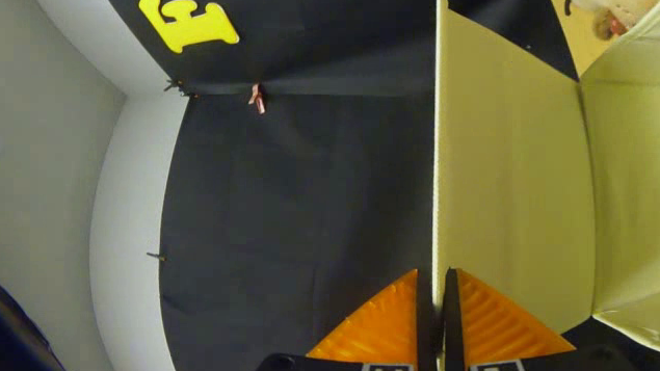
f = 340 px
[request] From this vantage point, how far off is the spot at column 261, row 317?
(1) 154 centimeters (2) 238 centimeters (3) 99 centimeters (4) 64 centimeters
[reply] 3
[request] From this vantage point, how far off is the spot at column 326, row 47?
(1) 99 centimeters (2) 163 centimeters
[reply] 1
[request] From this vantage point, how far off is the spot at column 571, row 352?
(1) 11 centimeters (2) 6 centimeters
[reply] 2
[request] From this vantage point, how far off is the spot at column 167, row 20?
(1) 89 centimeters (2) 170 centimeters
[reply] 1
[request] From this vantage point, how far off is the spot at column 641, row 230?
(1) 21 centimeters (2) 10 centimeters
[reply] 1
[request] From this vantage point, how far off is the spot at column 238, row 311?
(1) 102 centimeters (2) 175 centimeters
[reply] 1
